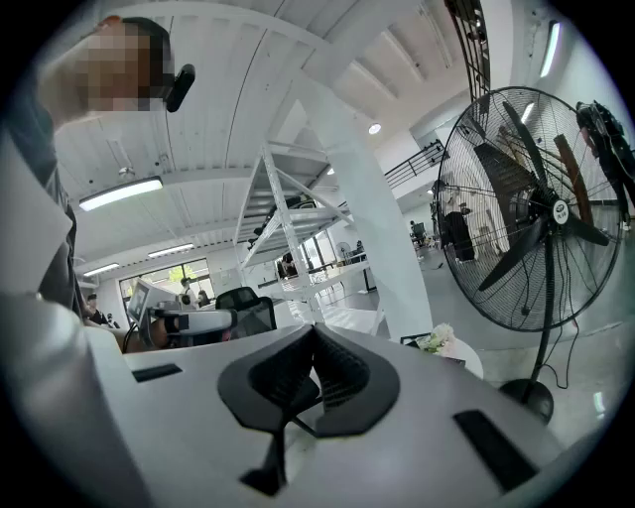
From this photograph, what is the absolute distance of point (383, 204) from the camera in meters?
0.789

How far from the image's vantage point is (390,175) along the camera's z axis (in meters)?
5.145

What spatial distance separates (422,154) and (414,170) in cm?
72.3

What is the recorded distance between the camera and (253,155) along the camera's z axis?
185.2 cm

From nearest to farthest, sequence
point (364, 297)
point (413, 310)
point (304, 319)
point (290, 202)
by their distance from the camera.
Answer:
1. point (413, 310)
2. point (290, 202)
3. point (304, 319)
4. point (364, 297)

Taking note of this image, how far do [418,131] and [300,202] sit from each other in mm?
6409

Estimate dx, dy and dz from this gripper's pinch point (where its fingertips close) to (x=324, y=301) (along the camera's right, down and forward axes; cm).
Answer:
(15.2, 106.0, 314.9)

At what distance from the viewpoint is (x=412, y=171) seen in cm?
460.9

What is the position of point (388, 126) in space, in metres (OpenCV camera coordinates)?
(2.609, -4.669, 4.328)

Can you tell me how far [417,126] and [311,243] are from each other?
238.37 inches

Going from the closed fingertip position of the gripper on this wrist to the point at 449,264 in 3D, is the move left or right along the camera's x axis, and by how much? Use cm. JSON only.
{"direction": "right", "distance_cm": 42.0}

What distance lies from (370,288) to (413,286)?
211.6 centimetres

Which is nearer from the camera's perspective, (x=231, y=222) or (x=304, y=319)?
(x=304, y=319)

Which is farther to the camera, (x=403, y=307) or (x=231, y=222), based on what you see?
(x=231, y=222)

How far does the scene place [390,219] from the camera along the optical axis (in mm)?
789

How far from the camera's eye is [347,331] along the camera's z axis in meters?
0.093

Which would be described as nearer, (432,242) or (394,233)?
(394,233)

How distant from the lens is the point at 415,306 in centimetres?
76.0

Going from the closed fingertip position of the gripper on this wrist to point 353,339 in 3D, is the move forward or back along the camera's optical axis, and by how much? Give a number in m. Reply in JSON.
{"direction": "back", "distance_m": 0.026}

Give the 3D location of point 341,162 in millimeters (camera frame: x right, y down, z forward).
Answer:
(151, -577, 880)

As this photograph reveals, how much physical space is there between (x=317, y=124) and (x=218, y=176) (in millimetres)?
1668

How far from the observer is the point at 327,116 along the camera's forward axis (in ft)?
2.801

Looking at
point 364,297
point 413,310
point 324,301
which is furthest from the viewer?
point 324,301

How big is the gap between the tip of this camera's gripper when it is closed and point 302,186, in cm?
81.9

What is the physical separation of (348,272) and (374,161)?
73.4 cm

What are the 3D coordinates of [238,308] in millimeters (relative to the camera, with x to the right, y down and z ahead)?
(-628, 446, 1057)

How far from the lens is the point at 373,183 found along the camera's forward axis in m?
0.795
